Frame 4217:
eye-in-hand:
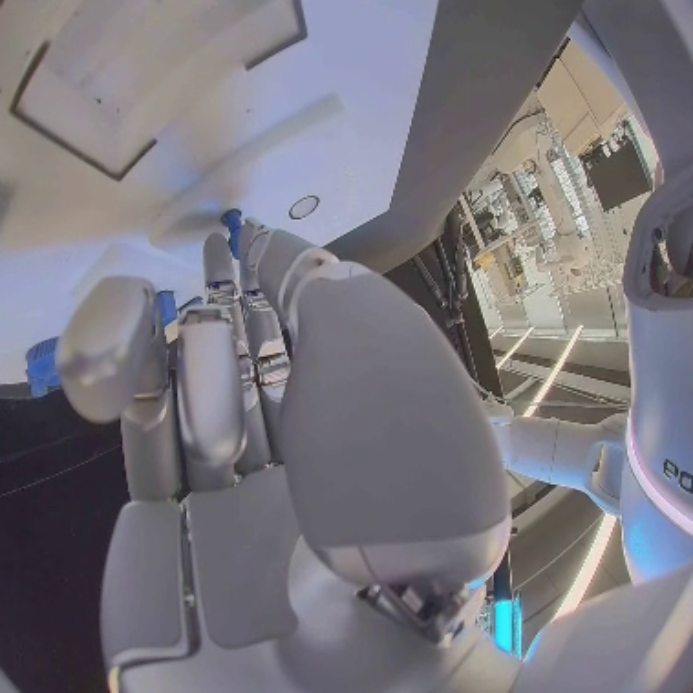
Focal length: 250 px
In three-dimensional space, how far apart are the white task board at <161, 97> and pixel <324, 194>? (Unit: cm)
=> About 12.5 cm, straight-line.
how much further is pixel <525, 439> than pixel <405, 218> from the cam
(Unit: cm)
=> Something like 8.1 cm.
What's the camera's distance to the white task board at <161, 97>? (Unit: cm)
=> It's about 3.7 cm away.
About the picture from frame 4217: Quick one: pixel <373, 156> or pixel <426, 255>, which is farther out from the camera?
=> Pixel <426, 255>.
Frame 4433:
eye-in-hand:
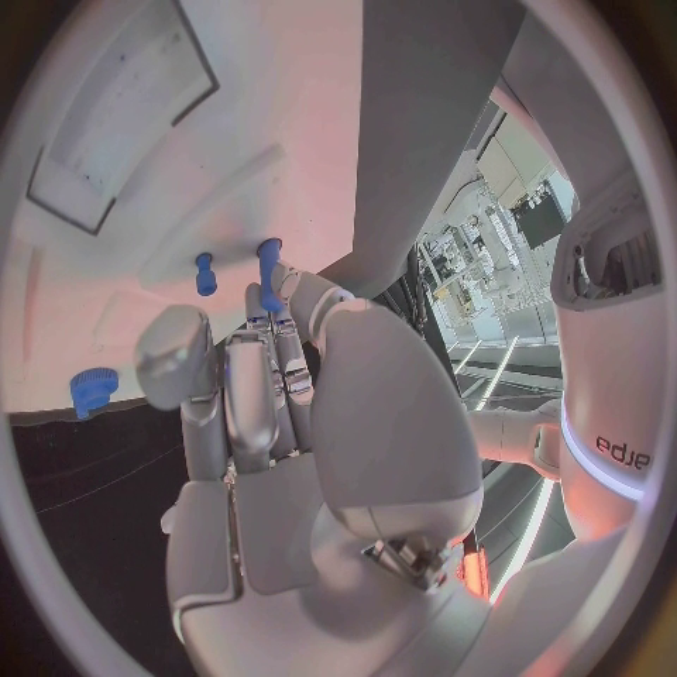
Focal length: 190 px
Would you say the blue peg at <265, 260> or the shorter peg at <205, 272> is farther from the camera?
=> That's the blue peg.
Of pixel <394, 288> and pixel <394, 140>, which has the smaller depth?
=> Looks like pixel <394, 140>.
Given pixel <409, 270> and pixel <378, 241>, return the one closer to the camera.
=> Pixel <378, 241> is closest.
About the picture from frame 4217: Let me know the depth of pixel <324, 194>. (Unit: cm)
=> I'd estimate 15.3 cm.
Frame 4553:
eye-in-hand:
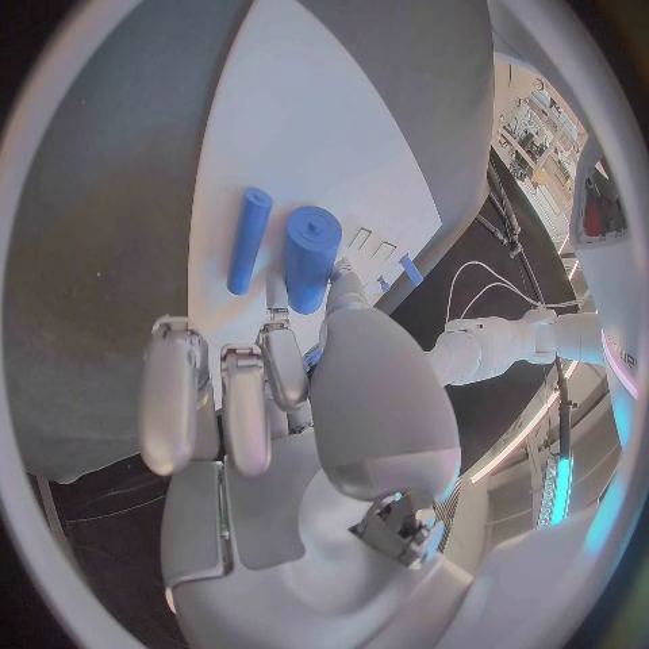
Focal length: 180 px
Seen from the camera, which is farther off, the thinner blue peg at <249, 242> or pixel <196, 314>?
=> It's pixel <196, 314>.
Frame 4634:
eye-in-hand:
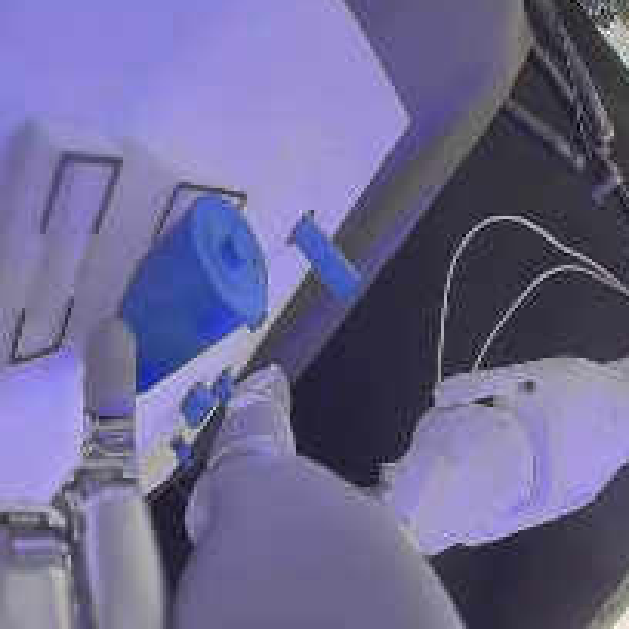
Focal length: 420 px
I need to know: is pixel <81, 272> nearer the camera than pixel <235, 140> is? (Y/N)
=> Y
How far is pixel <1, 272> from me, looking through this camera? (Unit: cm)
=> Close to 8.6 cm.
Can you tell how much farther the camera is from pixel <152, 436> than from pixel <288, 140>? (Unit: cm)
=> Approximately 8.9 cm.
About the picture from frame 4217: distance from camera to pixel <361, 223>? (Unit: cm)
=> It's about 24.5 cm away.
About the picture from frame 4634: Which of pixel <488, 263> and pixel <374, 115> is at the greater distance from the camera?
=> pixel <488, 263>
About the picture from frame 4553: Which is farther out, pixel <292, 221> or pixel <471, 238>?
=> That would be pixel <471, 238>.
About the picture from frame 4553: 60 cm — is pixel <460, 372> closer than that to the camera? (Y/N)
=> Y
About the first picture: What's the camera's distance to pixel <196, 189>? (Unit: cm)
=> Its depth is about 8.8 cm.
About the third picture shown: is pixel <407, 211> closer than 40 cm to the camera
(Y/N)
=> Y
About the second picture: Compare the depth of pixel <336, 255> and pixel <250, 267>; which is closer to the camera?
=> Pixel <250, 267> sits closer.
